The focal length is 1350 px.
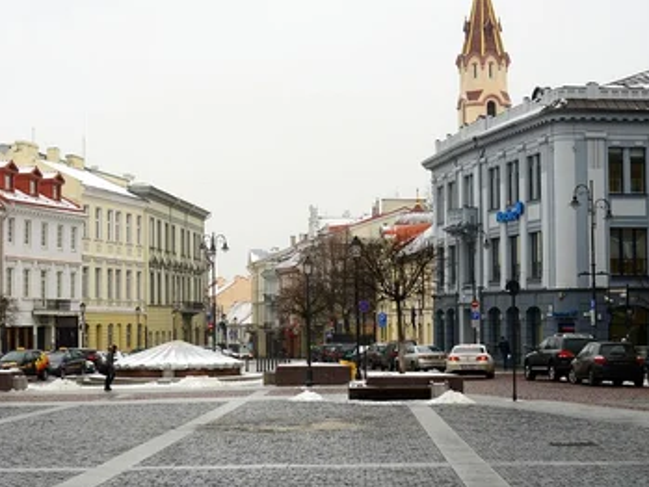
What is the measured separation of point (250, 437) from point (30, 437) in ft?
11.9

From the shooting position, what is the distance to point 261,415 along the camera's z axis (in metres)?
27.1

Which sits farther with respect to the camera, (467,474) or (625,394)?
(625,394)

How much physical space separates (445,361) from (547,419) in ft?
96.9

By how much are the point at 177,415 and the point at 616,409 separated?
924 centimetres

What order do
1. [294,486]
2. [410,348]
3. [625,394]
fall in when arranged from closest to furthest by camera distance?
[294,486] → [625,394] → [410,348]

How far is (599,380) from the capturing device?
43572 mm

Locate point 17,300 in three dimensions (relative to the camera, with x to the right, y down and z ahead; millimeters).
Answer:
(-17842, 3304, 77792)

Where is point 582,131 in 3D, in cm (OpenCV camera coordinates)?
(1309, -571, 6942)

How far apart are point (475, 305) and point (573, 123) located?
10.8m

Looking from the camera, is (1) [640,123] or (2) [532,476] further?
(1) [640,123]

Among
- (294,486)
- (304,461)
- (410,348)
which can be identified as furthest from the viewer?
(410,348)

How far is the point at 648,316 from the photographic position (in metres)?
68.4

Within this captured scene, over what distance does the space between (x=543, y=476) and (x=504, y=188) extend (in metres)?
61.9

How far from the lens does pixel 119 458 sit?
1788 centimetres

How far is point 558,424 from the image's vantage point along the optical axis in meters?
24.4

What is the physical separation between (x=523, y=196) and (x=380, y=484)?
196ft

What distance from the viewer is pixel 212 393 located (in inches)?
1555

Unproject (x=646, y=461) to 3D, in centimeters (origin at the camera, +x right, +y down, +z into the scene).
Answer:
(401, 273, 1715)

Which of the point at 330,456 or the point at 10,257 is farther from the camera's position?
the point at 10,257

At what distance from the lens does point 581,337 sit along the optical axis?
1951 inches

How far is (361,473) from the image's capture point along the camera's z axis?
15.9 meters

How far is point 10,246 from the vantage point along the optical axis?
3059 inches
